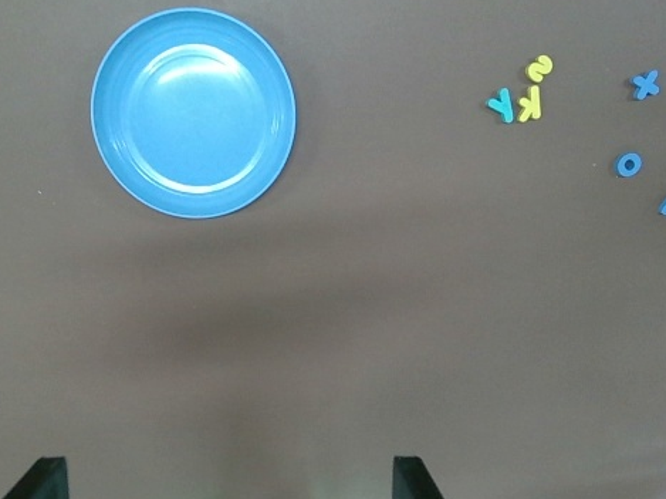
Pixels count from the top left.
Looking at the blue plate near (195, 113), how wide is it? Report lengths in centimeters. 19.6 cm
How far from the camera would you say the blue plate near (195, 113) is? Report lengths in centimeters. 54.6 cm
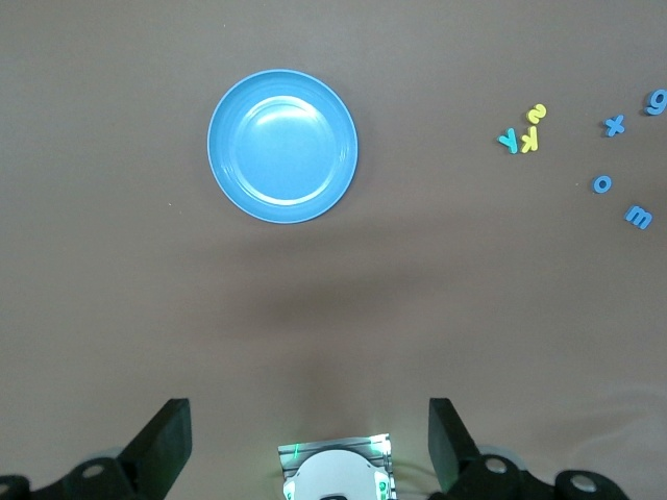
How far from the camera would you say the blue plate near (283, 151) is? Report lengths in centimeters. 54.8 cm
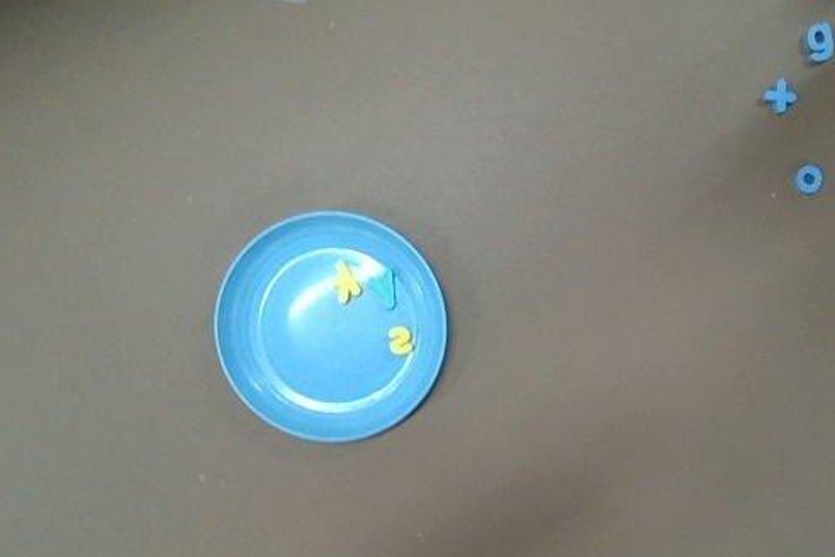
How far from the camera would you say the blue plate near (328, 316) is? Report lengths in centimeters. 58.1 cm
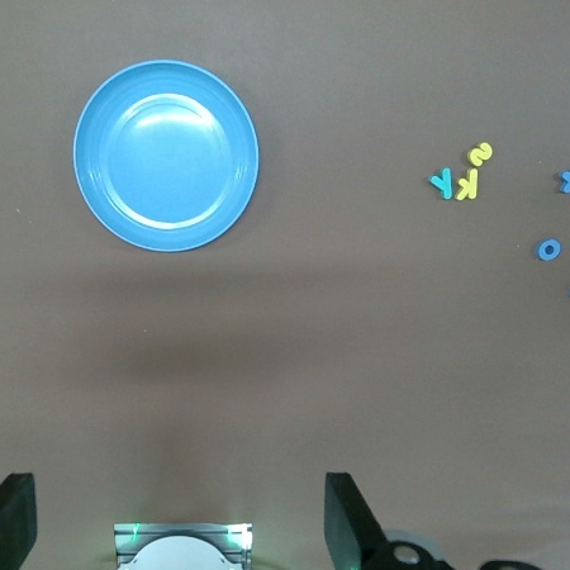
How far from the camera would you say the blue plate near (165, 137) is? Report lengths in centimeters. 53.2 cm
